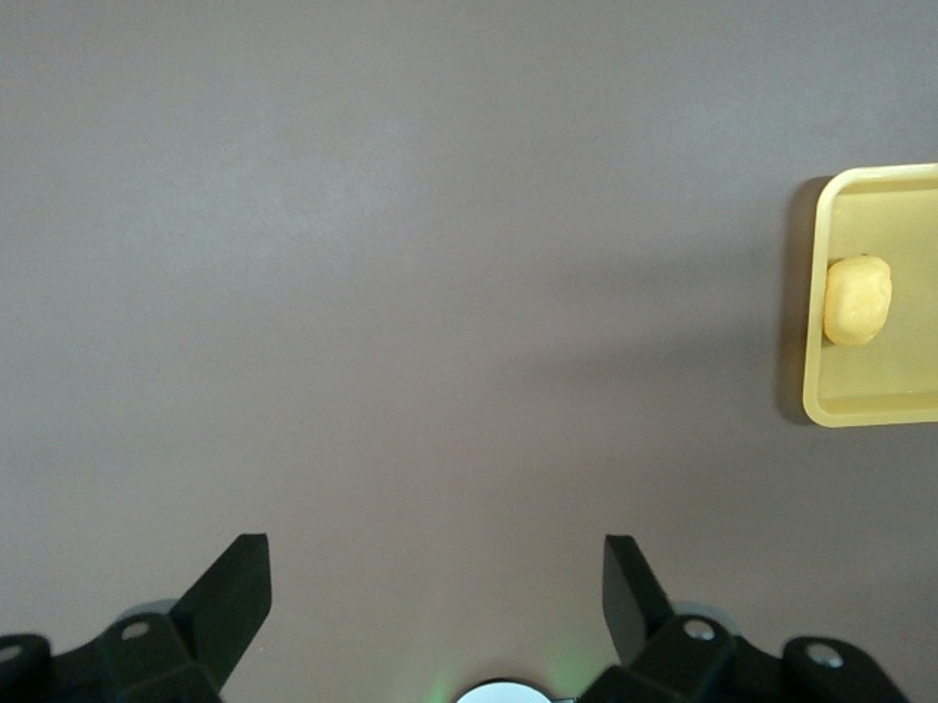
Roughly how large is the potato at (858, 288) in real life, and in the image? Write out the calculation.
Actual size ≈ 8.9 cm
Edge pixels: (853, 346), (862, 256)
Size in pixels = √((862 − 853)² + (346 − 256)²) = 90 px
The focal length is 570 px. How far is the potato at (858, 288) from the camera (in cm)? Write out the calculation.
Distance = focal length × actual size ÷ size in pixels = 570 × 8.9 ÷ 90 = 56.4 cm
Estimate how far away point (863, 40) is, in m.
0.53
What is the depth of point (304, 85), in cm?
54.3
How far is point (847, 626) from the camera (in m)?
0.66
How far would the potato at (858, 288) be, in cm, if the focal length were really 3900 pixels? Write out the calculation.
Distance = focal length × actual size ÷ size in pixels = 3900 × 8.9 ÷ 90 = 385.7 cm
